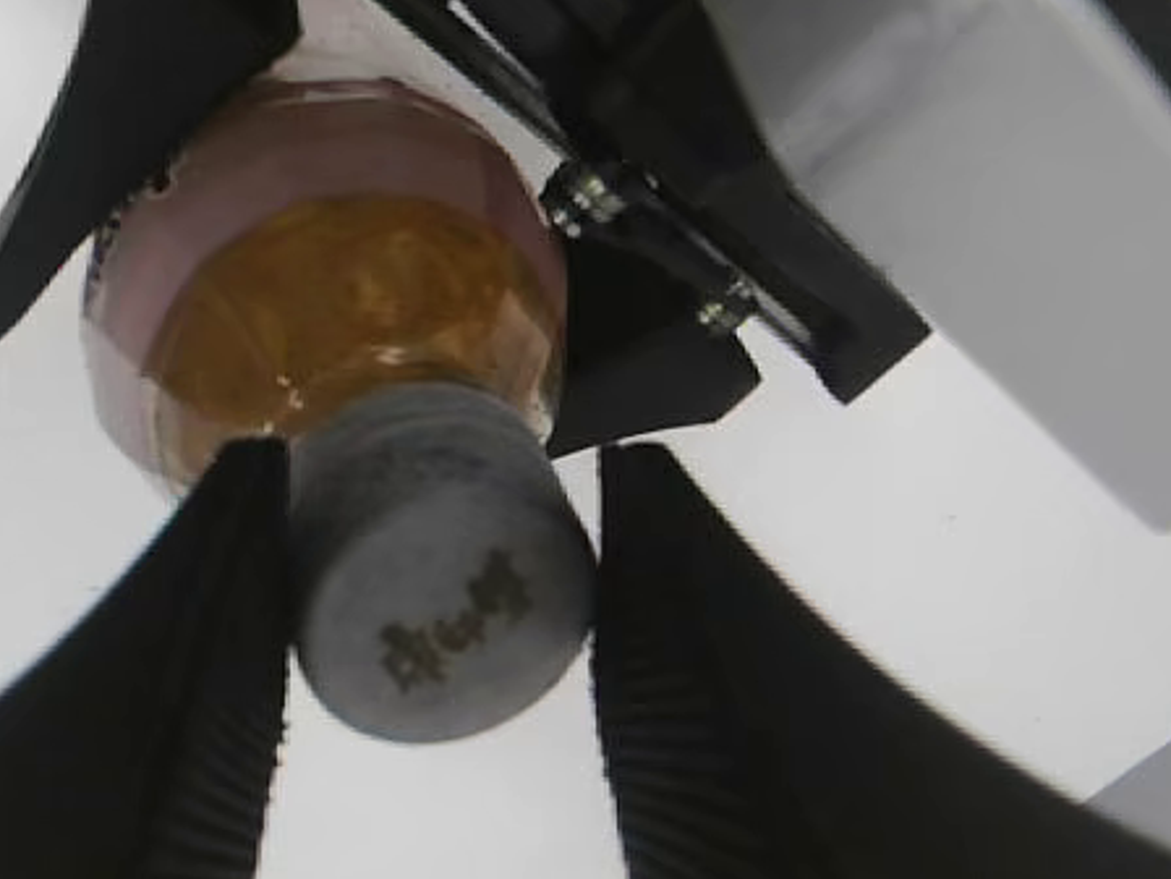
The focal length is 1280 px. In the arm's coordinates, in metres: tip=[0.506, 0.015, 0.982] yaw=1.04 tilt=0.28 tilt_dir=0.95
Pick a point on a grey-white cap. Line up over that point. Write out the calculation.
Grey-white cap: at (437, 603)
Spot straight below the gripper: (448, 548)
Error right in the image ≈ -0.005 m
Error up in the image ≈ 0.005 m, after correcting for the viewing angle (in raw pixels, the point is below the landing spot)
Image right, in the arm's axes = (cos(yaw), sin(yaw)) = (cos(1.04), sin(1.04)) = (0.506, 0.862)
Image up, in the arm's axes = (-sin(yaw), cos(yaw)) = (-0.862, 0.506)
Move = error right * image right + error up * image up = -0.005 * (0.506, 0.862) + 0.005 * (-0.862, 0.506) = (-0.007, -0.002) m
Goal = tip + move = (0.506, 0.015) + (-0.007, -0.002) = (0.499, 0.013) m
Length of the move = sqrt((-0.007)^2 + (-0.002)^2) = 0.007 m
Lined up before moving (within 0.02 m)? 0.007 < 0.02, so yes
